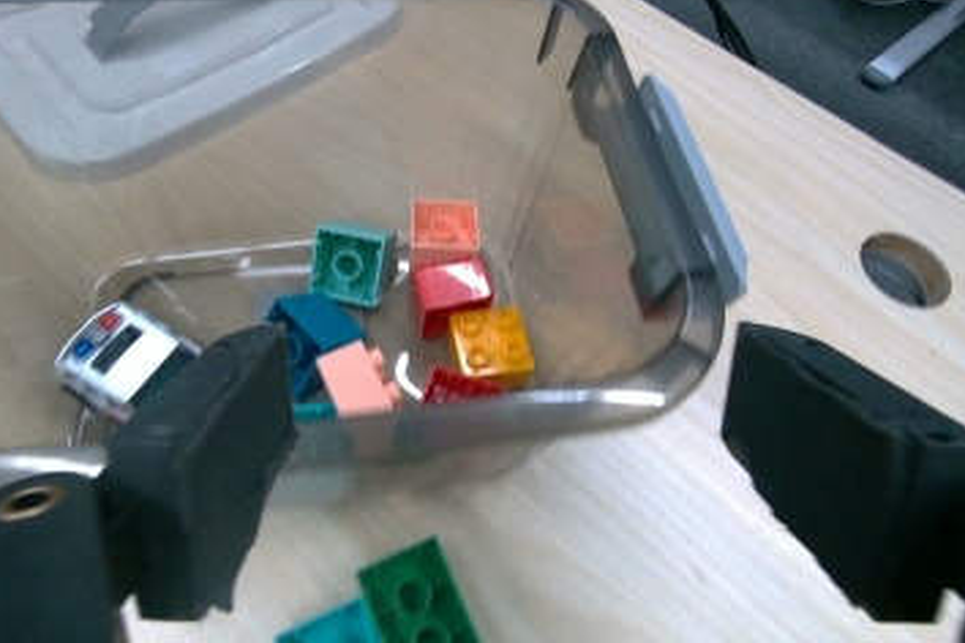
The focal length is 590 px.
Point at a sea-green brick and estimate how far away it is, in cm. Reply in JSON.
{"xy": [353, 265], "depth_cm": 27.1}
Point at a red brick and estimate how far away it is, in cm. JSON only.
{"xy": [453, 290], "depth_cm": 25.4}
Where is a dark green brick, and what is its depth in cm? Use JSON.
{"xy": [418, 600], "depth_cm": 20.8}
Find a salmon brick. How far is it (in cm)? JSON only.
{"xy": [445, 230], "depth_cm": 28.0}
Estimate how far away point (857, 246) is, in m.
0.33
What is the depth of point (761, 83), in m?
0.39
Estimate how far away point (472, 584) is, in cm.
23.1
